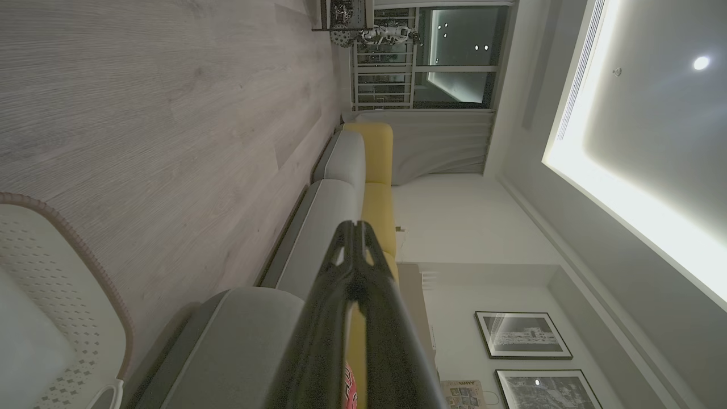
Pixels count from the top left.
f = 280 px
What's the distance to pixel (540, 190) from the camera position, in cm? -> It's roughly 338.2 cm from the lens.
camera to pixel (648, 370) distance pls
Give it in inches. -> I'd estimate 66.9 in.
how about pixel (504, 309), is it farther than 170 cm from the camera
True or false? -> True
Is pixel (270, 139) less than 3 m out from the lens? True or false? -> True
